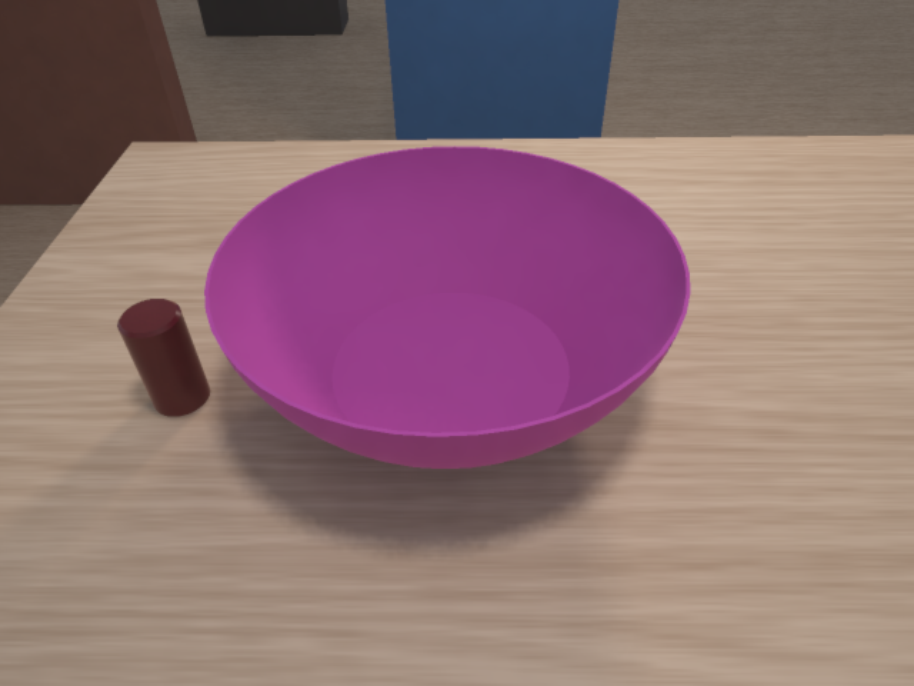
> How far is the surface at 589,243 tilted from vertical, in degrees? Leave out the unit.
32
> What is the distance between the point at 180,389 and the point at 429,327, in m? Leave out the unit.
0.108
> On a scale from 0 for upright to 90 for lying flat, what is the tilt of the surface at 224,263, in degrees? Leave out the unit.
11
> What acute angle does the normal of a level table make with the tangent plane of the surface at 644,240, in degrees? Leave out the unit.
20
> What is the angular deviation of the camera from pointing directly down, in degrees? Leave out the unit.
48
